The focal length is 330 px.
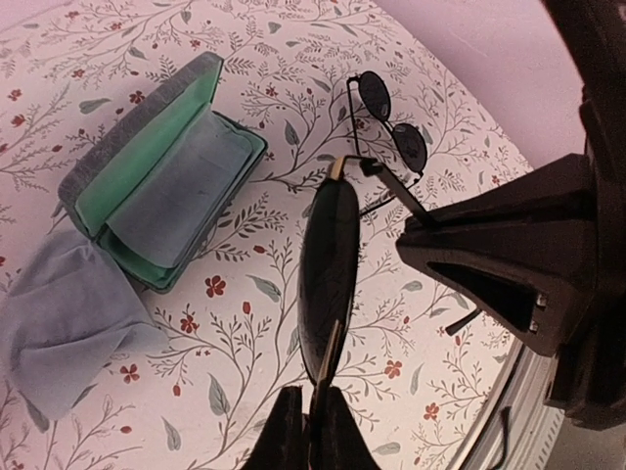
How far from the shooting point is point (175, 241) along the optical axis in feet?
0.793

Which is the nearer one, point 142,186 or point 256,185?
point 142,186

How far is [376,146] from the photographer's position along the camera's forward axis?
366 millimetres

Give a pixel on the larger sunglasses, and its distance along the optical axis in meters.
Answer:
[327,264], 0.088 meters

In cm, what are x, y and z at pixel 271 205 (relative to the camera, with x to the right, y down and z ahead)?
(-3.4, -2.2, 28.9)

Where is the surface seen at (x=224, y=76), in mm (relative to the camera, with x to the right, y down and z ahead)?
(-92, -165, 326)

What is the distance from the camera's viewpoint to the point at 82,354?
0.608ft

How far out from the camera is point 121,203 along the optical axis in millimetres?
216

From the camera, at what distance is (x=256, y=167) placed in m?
0.298

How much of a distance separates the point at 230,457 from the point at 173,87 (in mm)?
264

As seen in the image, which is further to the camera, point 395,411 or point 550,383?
point 395,411

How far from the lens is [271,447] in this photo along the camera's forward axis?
61 mm

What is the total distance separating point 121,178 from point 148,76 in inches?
6.40

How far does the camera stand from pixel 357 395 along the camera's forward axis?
0.825 ft

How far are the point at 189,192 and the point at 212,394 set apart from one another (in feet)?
0.518

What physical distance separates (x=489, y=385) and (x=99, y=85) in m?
0.517

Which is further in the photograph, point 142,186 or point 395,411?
point 395,411

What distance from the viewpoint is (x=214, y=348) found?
0.228 metres
